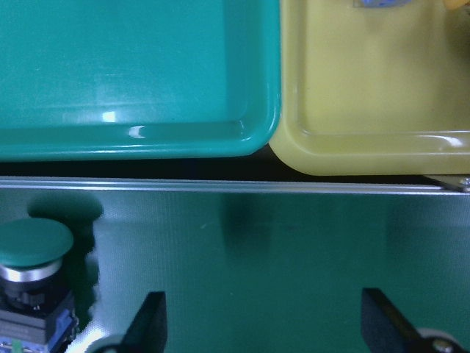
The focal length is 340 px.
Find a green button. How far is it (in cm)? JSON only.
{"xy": [31, 242], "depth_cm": 17.9}
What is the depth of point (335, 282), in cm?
18.2
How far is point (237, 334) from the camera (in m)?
0.189
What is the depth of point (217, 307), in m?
0.187
